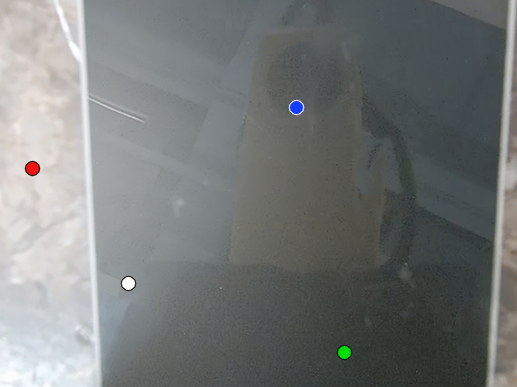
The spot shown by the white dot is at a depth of 9.4 centimeters.
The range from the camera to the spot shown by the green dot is 9.2 centimeters.
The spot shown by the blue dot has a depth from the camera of 8.7 centimeters.
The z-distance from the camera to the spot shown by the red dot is 9.4 centimeters.
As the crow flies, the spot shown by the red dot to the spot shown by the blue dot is 5.0 centimeters.
